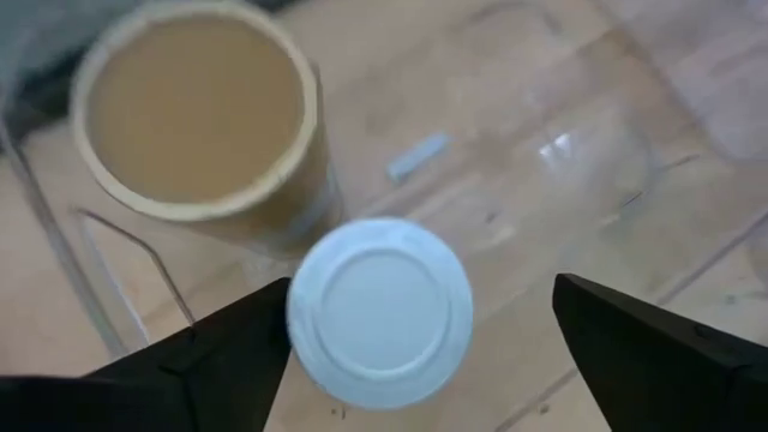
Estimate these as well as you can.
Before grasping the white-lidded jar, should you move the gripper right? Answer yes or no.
No.

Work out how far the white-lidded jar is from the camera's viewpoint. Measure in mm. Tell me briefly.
Roughly 79 millimetres.

